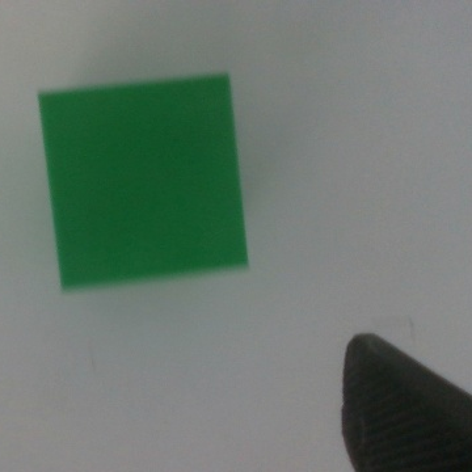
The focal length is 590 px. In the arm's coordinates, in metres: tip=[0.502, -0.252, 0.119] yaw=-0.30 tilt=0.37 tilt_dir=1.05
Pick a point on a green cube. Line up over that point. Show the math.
Green cube: pixel (139, 137)
Where the gripper would land: (145, 317)
Offset right in the image ≈ -0.003 m
Offset up in the image ≈ 0.054 m
Image right, in the arm's axes = (cos(yaw), sin(yaw)) = (cos(-0.30), sin(-0.30)) = (0.955, -0.296)
Image up, in the arm's axes = (-sin(yaw), cos(yaw)) = (0.296, 0.955)
Move = offset right · image right + offset up · image up = -0.003 · (0.955, -0.296) + 0.054 · (0.296, 0.955) = (0.013, 0.052) m
Goal = tip + move = (0.502, -0.252) + (0.013, 0.052) = (0.515, -0.200) m
Length of the move = √(0.013² + 0.052²) = 0.054 m
Lined up before moving (within 0.02 m)? 0.054 ≥ 0.02, so no
